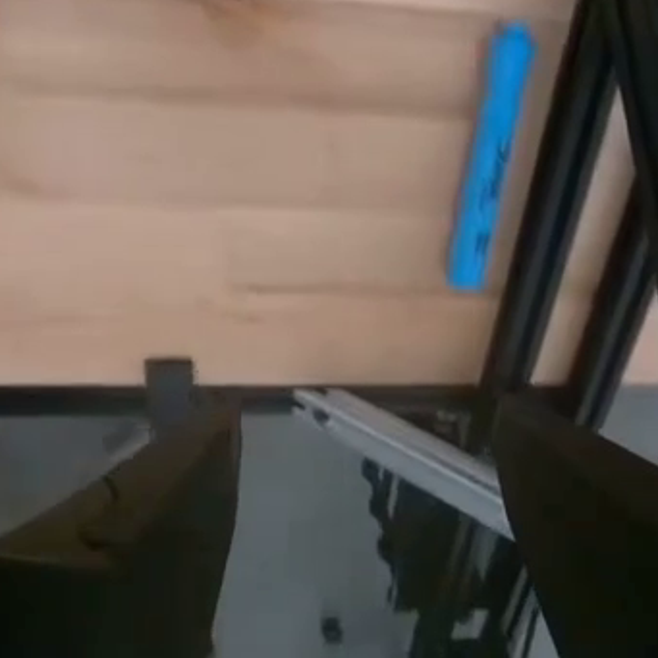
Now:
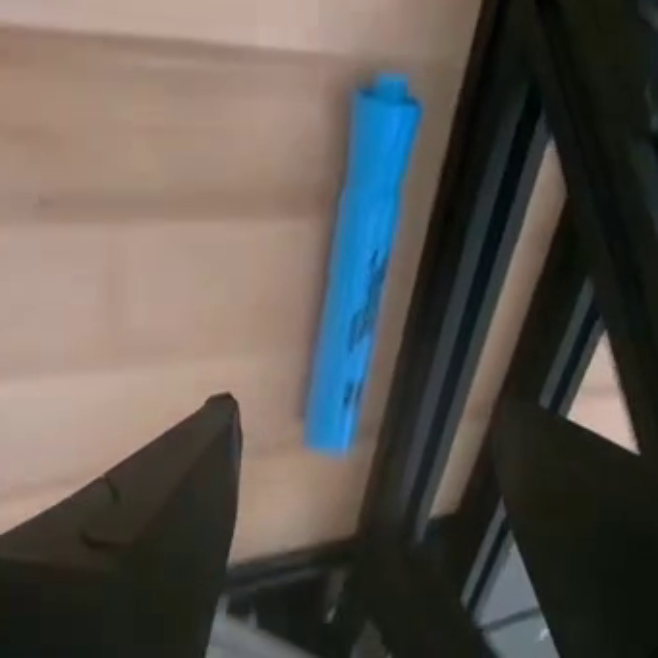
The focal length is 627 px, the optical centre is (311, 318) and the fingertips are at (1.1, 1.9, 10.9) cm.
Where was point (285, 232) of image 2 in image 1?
[444, 129]
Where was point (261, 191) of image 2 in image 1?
[432, 101]
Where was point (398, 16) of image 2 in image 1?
out of view
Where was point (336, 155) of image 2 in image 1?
[480, 79]
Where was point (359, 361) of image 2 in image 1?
[487, 218]
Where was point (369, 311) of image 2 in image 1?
[496, 183]
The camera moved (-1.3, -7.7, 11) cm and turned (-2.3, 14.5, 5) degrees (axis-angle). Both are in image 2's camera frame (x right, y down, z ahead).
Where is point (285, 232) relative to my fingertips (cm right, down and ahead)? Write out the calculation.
Same point in image 1: (444, 129)
Lens distortion: small
With the camera's turn undone = (444, 129) rotated by (2.3, -14.5, -5) degrees = (266, 101)
Disparity in y = 101 - 232 = -131 px
Pixels from centre = 101 - 318 = -217 px
Depth = (focal length × move down - pixels from centre × move ahead) / disparity = (627 × (-7.7) - (-217) × 11) / (-131) = (-4827.9 - (-2387)) / (-131) = -2440.9 / (-131) = 18.6 cm
Right of the camera = (x - centre x) × depth / focal length = (285 - 311) × 18.6 / 627 = -0.8 cm
Down from the camera = (y - centre y) × depth / focal length = (232 - 318) × 18.6 / 627 = -2.6 cm
Offset = (right, down, depth) - fingertips = (-0.8, -2.6, 18.6) - (1.1, 1.9, 10.9) = (-1.9, -4.5, 7.7) cm
Between the fingers? no
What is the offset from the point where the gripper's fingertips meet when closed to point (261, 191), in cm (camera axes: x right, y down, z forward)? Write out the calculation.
Same point in image 1: (432, 101)
Lens distortion: small
With the camera's turn undone = (432, 101) rotated by (2.3, -14.5, -5) degrees = (252, 72)
Disparity in y = 72 - 191 = -119 px
Pixels from centre = 72 - 318 = -246 px
Depth = (focal length × move down - pixels from centre × move ahead) / disparity = (627 × (-7.7) - (-246) × 11) / (-119) = (-4827.9 - (-2706)) / (-119) = -2121.9 / (-119) = 17.8 cm
Right of the camera = (x - centre x) × depth / focal length = (261 - 311) × 17.8 / 627 = -1.4 cm
Down from the camera = (y - centre y) × depth / focal length = (191 - 318) × 17.8 / 627 = -3.6 cm
Offset = (right, down, depth) - fingertips = (-1.4, -3.6, 17.8) - (1.1, 1.9, 10.9) = (-2.5, -5.5, 6.9) cm
Between the fingers? no
